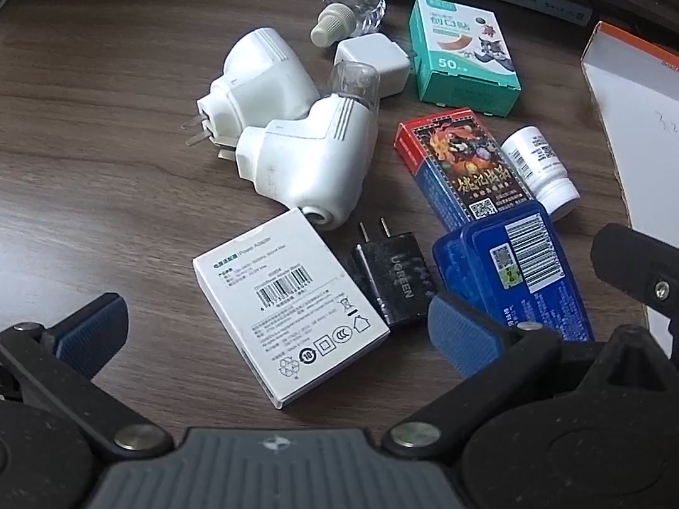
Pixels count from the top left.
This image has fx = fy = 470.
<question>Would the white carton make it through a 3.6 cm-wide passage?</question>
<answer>No.</answer>
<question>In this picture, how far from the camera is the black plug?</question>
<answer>Roughly 21.9 cm.</answer>
